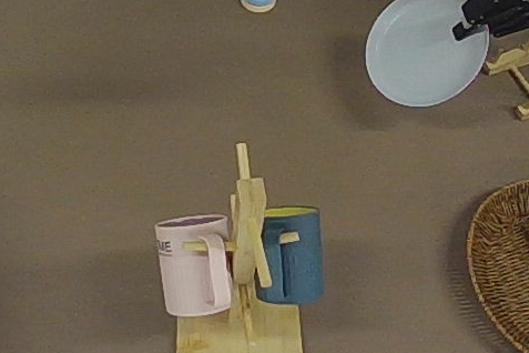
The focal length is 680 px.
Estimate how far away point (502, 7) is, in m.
0.929
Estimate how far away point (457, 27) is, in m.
0.986
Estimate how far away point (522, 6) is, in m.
0.932
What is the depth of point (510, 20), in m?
0.952
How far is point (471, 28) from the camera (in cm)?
97.3
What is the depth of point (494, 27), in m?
0.972
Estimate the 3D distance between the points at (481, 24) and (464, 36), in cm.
3.2
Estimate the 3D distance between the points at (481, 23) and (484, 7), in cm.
4.2
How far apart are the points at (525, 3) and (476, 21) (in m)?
0.066
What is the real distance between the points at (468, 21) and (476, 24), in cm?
1.4
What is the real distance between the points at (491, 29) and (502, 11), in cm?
4.4
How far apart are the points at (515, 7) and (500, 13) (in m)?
0.021
